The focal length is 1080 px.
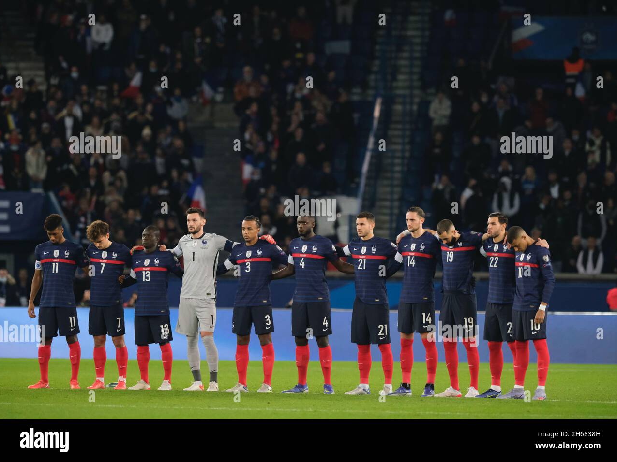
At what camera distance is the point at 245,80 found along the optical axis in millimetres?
25643

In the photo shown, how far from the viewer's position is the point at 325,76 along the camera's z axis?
26.0 meters

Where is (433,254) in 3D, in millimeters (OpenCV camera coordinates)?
(1558, 298, 13373)

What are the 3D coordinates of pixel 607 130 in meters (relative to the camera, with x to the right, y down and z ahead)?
(6.68, -2.24, 24.01)

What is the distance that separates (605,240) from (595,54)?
643 cm

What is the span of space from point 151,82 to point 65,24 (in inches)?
118

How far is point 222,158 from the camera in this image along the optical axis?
26066mm

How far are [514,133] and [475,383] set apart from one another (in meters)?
10.6

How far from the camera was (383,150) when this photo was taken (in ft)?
78.8

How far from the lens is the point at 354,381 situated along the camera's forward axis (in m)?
15.5

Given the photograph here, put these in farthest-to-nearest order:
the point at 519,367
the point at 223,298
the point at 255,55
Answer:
the point at 255,55
the point at 223,298
the point at 519,367

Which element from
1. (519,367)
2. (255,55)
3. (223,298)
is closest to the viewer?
(519,367)

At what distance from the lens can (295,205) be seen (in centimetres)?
2245

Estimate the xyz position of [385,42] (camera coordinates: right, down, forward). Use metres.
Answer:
(2.00, -4.87, 27.81)

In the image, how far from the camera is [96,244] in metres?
14.0

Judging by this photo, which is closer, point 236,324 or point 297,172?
point 236,324

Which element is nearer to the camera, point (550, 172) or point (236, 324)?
point (236, 324)

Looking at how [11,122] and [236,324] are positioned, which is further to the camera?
[11,122]

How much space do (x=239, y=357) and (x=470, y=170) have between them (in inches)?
436

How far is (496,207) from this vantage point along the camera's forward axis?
893 inches

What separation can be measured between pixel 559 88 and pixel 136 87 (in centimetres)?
1048

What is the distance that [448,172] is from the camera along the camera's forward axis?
2360 centimetres

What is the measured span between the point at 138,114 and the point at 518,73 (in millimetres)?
9651
